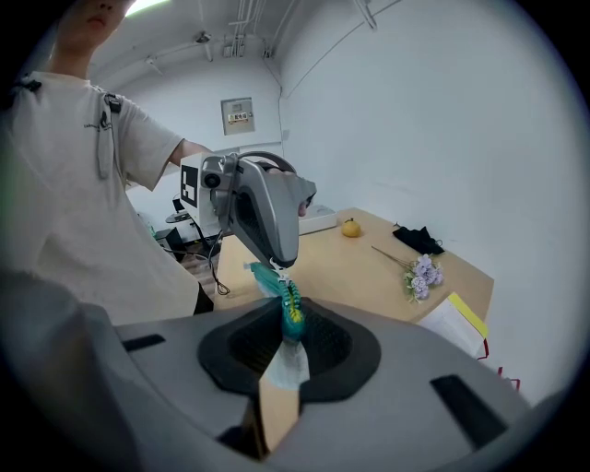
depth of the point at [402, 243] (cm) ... 58.7
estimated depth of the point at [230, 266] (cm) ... 56.4
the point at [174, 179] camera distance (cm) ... 171.6
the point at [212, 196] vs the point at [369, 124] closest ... point at [212, 196]
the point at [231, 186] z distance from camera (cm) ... 15.1
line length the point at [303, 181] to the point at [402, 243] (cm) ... 69.4
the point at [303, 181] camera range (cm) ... 15.2
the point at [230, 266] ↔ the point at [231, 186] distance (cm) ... 50.5
